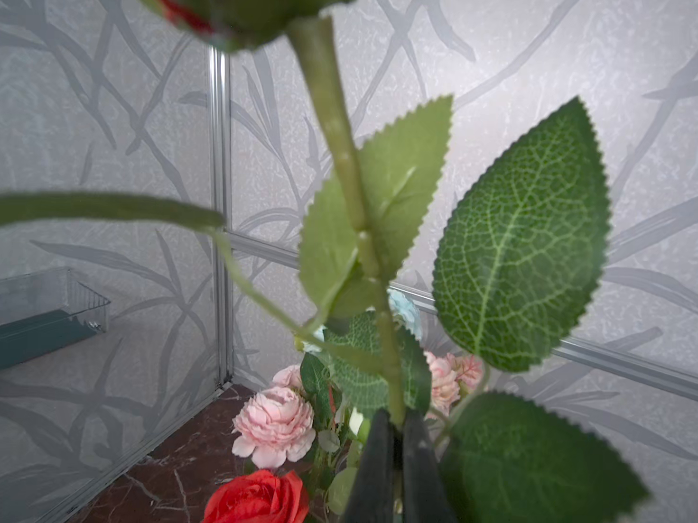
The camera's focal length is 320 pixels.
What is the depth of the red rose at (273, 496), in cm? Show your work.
Actual span ≈ 7.7 cm
Opposite edges: (211, 496), (307, 496)
Span in the image = 307 - 211 = 96 px
Distance = focal length × actual span / span in the image = 320 × 7.7 / 96 = 25.7 cm
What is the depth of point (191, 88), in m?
0.690
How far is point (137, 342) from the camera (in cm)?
70.1
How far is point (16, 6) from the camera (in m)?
0.443
